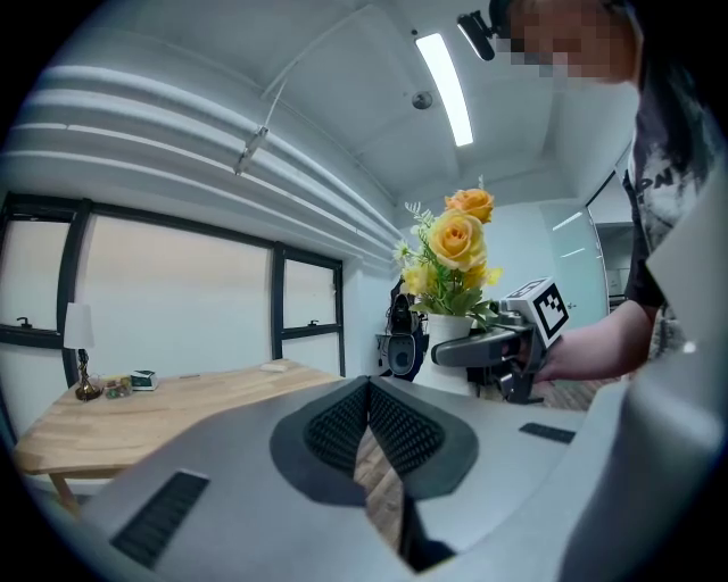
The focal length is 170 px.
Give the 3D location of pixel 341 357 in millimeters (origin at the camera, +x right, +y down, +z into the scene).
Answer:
(-293, 837, 2084)

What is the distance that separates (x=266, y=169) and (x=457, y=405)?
4.260ft

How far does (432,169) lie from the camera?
2.29 metres

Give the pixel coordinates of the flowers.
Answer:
[455,243]

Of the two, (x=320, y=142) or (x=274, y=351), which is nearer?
(x=274, y=351)

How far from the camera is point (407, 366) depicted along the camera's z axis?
1725 millimetres

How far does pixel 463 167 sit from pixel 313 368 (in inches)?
139.63

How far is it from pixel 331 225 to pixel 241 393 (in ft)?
5.23

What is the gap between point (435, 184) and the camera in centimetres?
257.0

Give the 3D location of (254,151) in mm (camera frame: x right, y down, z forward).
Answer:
(-601, -764, 681)

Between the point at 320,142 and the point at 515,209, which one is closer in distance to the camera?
the point at 320,142

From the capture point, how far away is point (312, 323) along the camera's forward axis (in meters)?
1.80

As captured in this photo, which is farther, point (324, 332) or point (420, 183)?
point (420, 183)

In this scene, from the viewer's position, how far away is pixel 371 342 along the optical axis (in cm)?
223.9

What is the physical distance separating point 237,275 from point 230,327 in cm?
42.5

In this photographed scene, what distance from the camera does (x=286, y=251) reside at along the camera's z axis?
1551 mm

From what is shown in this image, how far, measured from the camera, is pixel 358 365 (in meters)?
1.99

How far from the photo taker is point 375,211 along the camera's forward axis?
1525mm
